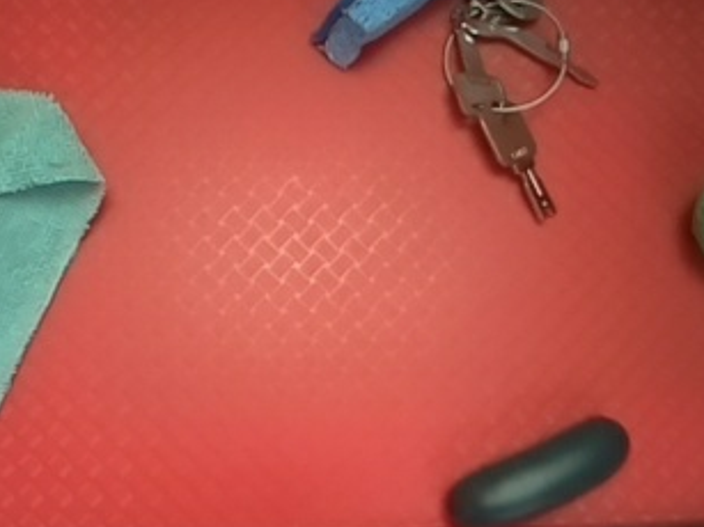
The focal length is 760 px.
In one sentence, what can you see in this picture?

A red textured surface holds a bunch of metal keys on a ring, a teal cloth, a dark rounded elongated object and a blue object, with something else just visible at the right edge.

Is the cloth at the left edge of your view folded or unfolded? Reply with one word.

Folded

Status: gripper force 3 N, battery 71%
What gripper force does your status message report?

3 N

What's the as-the-crow-flies distance from the point located at column 542, row 477 to the point located at column 280, row 516? Answer in centimetres.

10.1 cm

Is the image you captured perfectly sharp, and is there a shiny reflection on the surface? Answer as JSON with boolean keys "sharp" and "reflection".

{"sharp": false, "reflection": true}

